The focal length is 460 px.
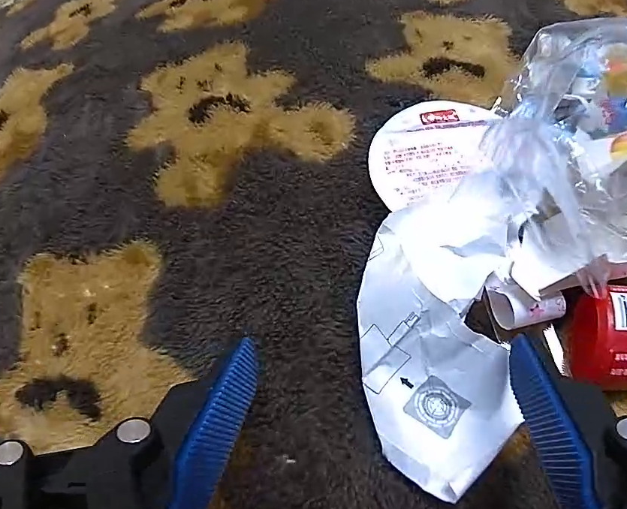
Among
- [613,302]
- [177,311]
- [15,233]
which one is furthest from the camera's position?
[15,233]

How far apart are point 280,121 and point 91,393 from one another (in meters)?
0.15

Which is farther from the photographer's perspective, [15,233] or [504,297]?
[15,233]

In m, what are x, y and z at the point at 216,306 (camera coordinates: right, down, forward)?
(-0.035, 0.019, 0.166)

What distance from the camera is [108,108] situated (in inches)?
9.66

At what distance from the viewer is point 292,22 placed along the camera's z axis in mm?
277

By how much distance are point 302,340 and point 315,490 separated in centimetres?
5.1

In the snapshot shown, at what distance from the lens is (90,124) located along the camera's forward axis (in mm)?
239

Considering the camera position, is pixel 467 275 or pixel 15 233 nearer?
pixel 467 275

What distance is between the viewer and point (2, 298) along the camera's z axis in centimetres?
17.8

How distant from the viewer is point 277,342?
15.5cm

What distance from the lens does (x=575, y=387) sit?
82 millimetres

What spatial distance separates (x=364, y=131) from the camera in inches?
8.19

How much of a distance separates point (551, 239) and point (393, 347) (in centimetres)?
6.2

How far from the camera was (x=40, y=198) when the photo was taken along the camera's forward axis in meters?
0.21

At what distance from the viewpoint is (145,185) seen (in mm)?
204

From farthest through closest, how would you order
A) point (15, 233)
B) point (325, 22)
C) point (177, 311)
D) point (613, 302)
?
point (325, 22) → point (15, 233) → point (177, 311) → point (613, 302)

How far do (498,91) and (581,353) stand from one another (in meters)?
0.15

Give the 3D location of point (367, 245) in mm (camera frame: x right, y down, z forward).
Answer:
(20, -3, 173)

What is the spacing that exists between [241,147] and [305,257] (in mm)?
70

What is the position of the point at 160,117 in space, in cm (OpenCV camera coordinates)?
(-8.4, -7.1, 23.2)

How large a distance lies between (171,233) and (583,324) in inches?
6.22

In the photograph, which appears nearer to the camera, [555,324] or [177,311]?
[555,324]
